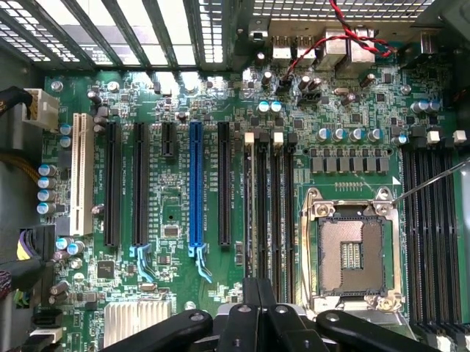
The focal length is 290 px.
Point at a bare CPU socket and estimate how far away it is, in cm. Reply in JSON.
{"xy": [352, 253], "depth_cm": 21.9}
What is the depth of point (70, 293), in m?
0.209
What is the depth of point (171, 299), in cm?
21.2
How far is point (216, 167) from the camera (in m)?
0.220
